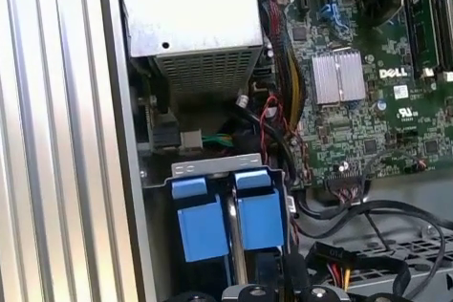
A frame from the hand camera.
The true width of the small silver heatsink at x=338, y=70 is 4.4 cm.
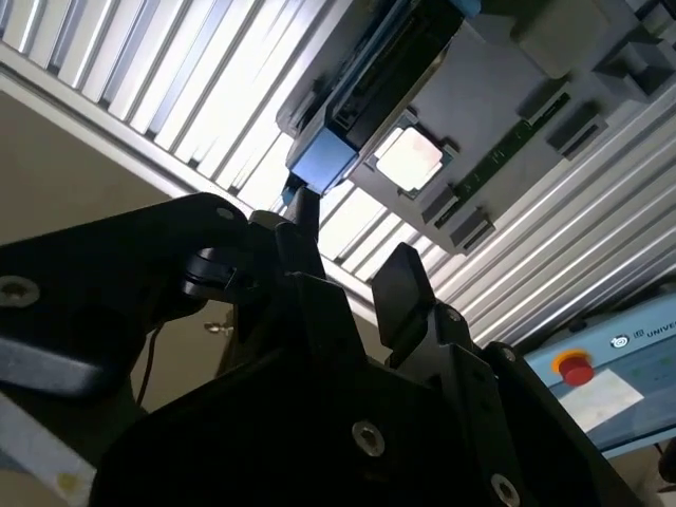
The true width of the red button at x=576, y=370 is 2.7 cm.
